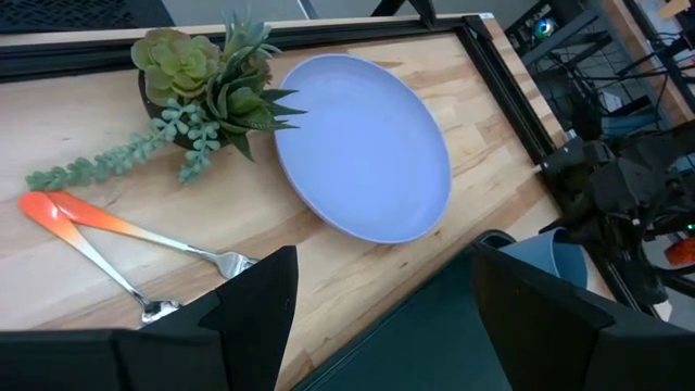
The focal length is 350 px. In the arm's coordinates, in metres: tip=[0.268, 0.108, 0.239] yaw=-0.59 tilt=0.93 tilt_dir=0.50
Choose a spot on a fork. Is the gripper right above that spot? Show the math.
Fork: at (222, 258)
Spot straight below the gripper: (210, 326)
Error right in the image ≈ 0.001 m
Error up in the image ≈ 0.058 m
Image right, in the arm's axes = (cos(yaw), sin(yaw)) = (cos(-0.59), sin(-0.59)) = (0.831, -0.556)
Image up, in the arm's axes = (-sin(yaw), cos(yaw)) = (0.556, 0.831)
Move = error right × image right + error up × image up = 0.001 × (0.831, -0.556) + 0.058 × (0.556, 0.831) = (0.033, 0.048) m
Target = tip + move = (0.268, 0.108) + (0.033, 0.048) = (0.301, 0.156) m
Distance to move = √(0.033² + 0.048²) = 0.058 m
Lined up (within 0.02 m)? 0.058 ≥ 0.02, so no
